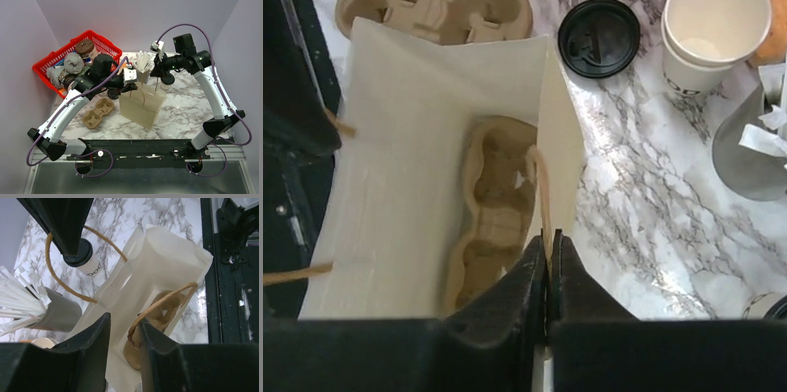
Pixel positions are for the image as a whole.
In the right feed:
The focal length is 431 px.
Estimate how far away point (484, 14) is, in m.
0.489
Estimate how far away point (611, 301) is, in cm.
8.9
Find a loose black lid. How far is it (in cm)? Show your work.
Pixel: (598, 36)
Edge pixels: (587, 1), (612, 75)
Size in the image = sqrt((612 - 587)^2 + (75 - 1)^2) = 78 px
True size ≈ 9.2 cm
Distance = focal length * true size / size in the image = 431 * 9.2 / 78 = 50.8 cm
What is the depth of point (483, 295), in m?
0.093
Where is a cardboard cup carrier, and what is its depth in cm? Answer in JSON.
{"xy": [496, 208], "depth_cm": 44.3}
